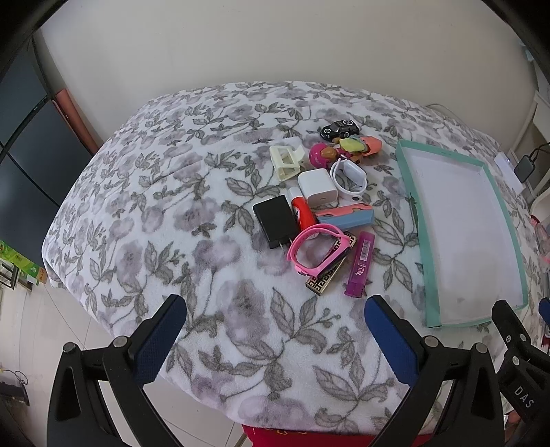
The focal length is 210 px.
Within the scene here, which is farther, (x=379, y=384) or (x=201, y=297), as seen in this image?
(x=201, y=297)

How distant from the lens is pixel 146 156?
393 millimetres

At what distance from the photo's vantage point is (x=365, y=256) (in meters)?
0.224

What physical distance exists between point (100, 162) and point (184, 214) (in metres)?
0.458

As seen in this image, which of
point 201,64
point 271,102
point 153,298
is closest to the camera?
point 153,298

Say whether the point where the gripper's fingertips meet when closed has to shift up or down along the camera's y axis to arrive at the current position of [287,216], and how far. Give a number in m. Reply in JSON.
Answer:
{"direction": "up", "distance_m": 0.057}

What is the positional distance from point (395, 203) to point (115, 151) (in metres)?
0.689

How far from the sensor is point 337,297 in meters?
0.219

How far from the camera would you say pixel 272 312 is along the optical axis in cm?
21.9

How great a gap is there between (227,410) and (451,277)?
1.032 feet

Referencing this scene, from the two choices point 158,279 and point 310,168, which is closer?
point 158,279

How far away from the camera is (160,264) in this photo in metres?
0.261

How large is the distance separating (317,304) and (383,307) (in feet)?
0.431

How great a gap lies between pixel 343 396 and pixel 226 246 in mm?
225

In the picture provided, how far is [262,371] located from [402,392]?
16.1 cm

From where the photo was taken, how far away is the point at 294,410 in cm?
16.3

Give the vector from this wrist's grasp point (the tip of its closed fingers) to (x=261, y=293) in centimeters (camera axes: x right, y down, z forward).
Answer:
(-1.4, 3.0, 10.0)

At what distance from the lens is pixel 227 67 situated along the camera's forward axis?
494 mm

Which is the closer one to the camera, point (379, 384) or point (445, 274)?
point (379, 384)

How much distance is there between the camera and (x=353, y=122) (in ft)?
1.040

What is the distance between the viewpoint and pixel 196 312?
227 mm

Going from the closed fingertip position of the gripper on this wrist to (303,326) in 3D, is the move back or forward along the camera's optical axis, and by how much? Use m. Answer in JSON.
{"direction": "forward", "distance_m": 0.078}

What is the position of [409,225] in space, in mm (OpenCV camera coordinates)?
(184, -15, 246)

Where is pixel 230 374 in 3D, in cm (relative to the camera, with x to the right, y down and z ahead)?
(-4.7, 14.9, 18.8)

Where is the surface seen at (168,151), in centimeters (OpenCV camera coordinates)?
(-22.4, -17.9, 38.3)

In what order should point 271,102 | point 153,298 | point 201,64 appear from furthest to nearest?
point 201,64 → point 271,102 → point 153,298

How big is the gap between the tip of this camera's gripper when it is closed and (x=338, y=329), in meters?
0.118
